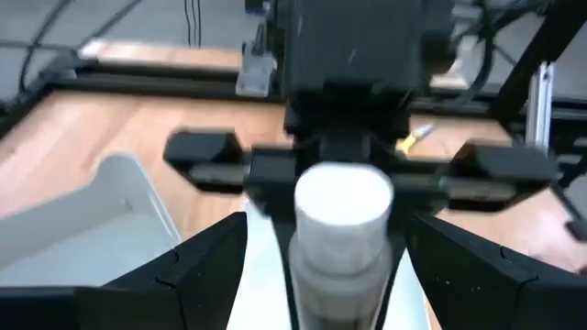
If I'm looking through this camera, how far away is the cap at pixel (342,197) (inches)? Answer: 3.6in.
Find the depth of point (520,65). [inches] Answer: 17.4in.
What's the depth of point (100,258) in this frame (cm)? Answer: 27.8cm.
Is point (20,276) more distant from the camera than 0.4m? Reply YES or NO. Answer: NO.
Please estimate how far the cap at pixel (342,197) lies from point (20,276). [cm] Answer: 31.9cm.
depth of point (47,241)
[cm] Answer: 27.2cm.
